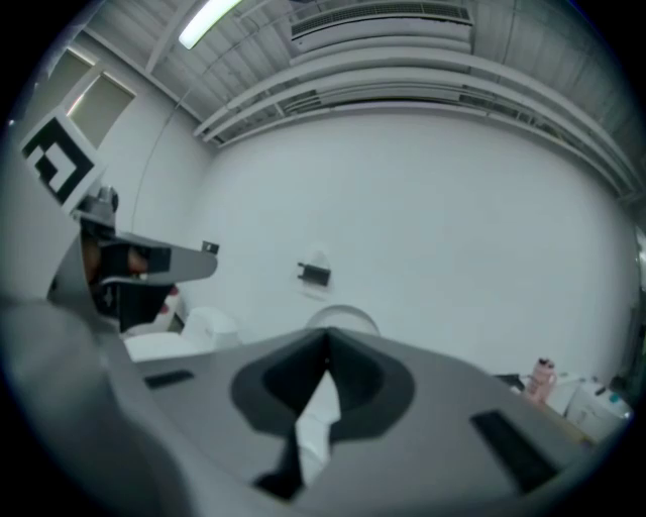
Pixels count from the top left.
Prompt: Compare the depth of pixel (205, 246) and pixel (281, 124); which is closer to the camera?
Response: Pixel (205, 246).

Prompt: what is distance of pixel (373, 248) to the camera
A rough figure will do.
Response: ~0.8 m.

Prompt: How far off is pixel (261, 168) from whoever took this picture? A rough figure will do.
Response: ~1.3 m.

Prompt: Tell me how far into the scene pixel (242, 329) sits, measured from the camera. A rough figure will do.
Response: ~1.0 m.

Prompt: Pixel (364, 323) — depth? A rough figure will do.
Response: ~0.6 m.

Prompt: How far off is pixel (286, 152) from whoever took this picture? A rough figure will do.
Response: ~1.2 m.

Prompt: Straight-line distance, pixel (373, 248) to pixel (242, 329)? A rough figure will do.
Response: ~1.1 m.

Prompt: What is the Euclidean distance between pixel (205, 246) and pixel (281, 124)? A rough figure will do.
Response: ~1.6 m.

